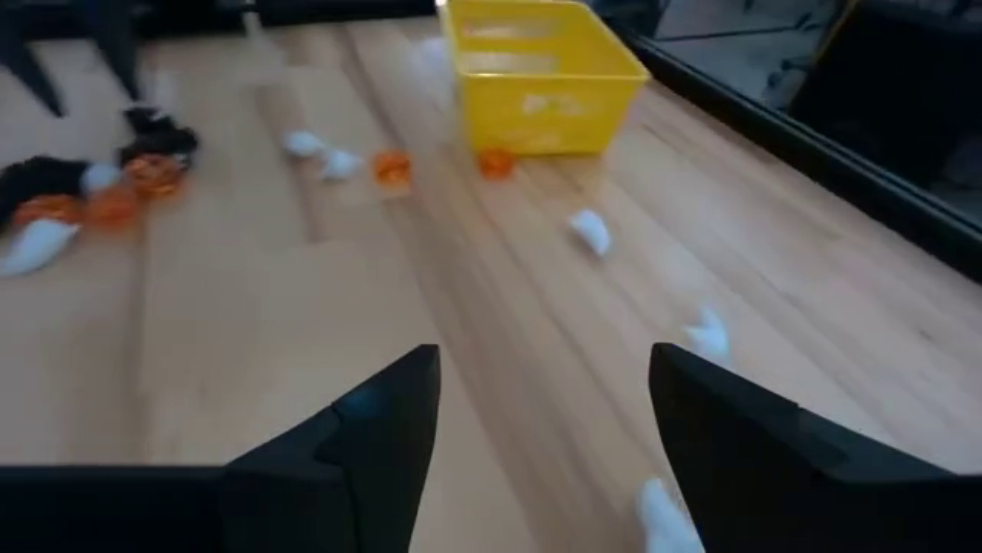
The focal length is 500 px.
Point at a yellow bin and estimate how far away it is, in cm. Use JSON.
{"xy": [523, 115], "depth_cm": 29.6}
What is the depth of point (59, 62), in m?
0.376
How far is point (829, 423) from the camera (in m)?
0.070
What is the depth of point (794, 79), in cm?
255.7
